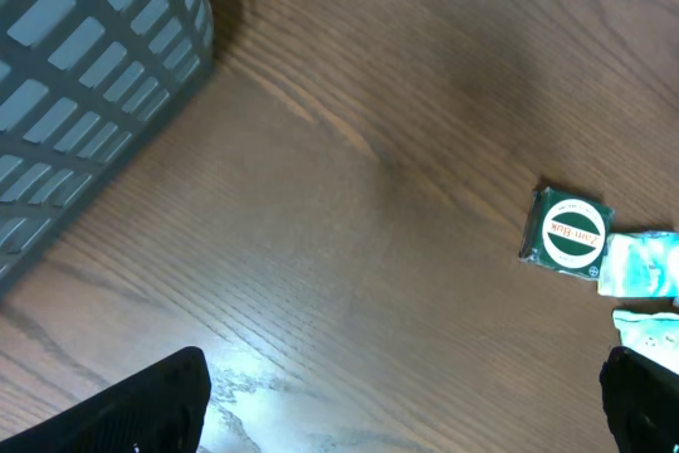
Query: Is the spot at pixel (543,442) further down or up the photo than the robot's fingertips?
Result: down
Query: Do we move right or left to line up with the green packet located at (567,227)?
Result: right
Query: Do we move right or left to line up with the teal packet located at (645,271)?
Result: right
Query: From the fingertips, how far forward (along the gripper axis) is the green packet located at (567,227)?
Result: ~226 millimetres
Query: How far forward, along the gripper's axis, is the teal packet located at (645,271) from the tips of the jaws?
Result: ~212 millimetres
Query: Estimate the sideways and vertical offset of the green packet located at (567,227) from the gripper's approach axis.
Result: right by 134 millimetres, down by 73 millimetres
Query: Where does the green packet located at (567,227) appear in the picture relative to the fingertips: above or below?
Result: above
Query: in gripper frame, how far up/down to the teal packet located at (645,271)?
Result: down by 106 millimetres
